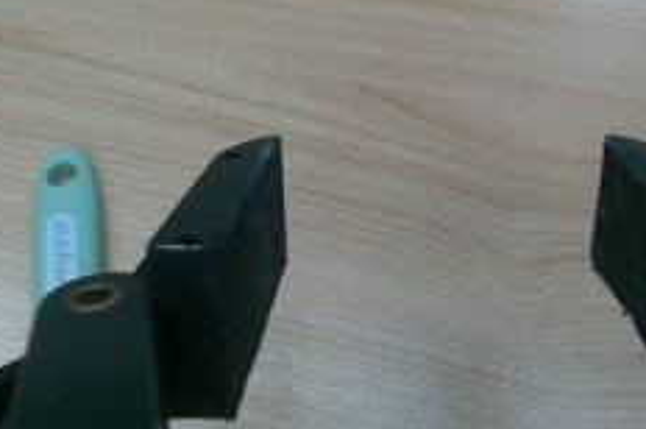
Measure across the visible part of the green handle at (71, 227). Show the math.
Real size ≈ 1.6 cm
Edge pixels: (32, 227), (101, 227)
Size in the image = 101 − 32 = 69 px
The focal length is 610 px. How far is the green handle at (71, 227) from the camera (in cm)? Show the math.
Distance from the camera = focal length × real size / size in the image = 610 × 1.6 / 69 = 14.1 cm
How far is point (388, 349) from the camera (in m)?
0.143
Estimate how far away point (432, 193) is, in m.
0.167
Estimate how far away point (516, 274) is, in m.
0.156
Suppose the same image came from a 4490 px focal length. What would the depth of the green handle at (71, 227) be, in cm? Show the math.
Distance from the camera = focal length × real size / size in the image = 4490 × 1.6 / 69 = 104.1 cm
